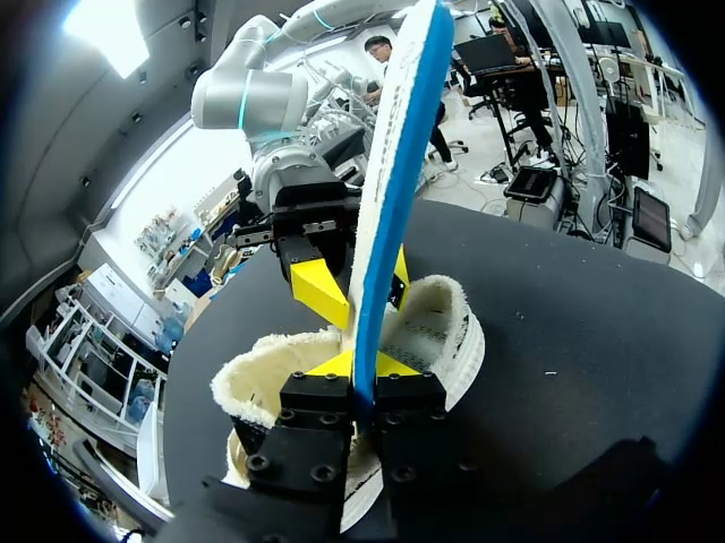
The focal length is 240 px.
[request] For the log: distance between the surface at (309, 191) and the surface at (506, 293)? Answer in centimetres. Leave out the unit.
[reply] 18.5
[request] Tell me the distance from the viewpoint to the surface at (236, 180). Answer in centimetres. Leave out the unit.
[reply] 340.5
[request] How far is the surface at (486, 126) away from the surface at (195, 259)? Answer in centimetres. Leave out the unit.
[reply] 482.6
